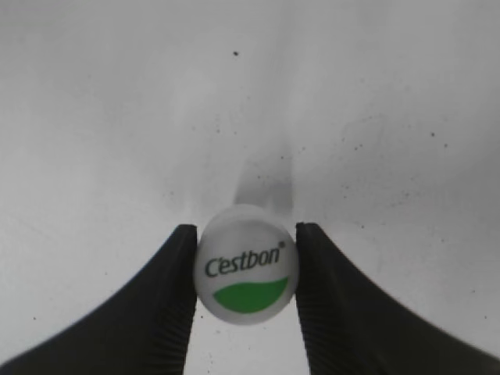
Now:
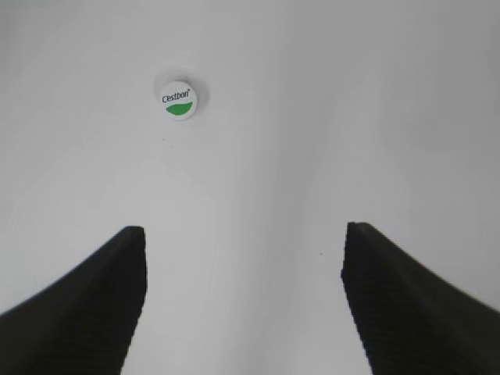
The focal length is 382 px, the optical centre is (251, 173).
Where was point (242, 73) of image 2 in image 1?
[419, 200]
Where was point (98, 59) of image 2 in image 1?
[63, 148]
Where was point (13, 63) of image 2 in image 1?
out of view
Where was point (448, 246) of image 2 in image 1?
out of view
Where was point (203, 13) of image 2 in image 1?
[341, 44]
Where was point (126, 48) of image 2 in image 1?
[131, 126]
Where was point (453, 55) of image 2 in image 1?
out of view
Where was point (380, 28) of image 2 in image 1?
out of view
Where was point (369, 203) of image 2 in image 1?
out of view
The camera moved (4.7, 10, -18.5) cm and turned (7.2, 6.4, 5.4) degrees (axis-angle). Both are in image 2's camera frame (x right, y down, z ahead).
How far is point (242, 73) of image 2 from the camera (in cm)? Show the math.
Same point in image 1: (419, 200)
Lens distortion: small
Without the rotation = (419, 200) rotated by (-7.2, -6.4, -5.4) degrees = (376, 233)
Shift in y = 233 - 73 = 160 px
Pixels from centre = 233 - 173 = 60 px
Depth = (focal length * move down - pixels from centre * move ahead) / shift = (382 * 10 - 60 * (-18.5)) / 160 = (3820 - (-1110)) / 160 = 4930 / 160 = 30.8 cm
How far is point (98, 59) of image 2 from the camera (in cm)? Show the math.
Same point in image 1: (63, 148)
Lens distortion: small
Without the rotation = (63, 148) rotated by (-7.2, -6.4, -5.4) degrees = (7, 217)
Shift in y = 217 - 59 = 158 px
Pixels from centre = 217 - 173 = 44 px
Depth = (focal length * move down - pixels from centre * move ahead) / shift = (382 * 10 - 44 * (-18.5)) / 158 = (3820 - (-814)) / 158 = 4634 / 158 = 29.3 cm
